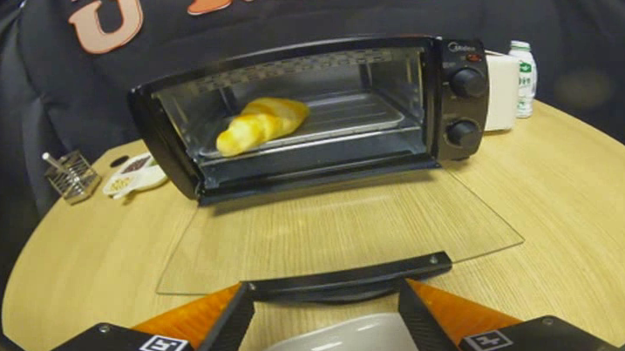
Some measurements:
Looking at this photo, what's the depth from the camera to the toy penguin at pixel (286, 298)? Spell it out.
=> Not in view
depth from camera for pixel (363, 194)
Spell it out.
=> Thirty-three centimetres
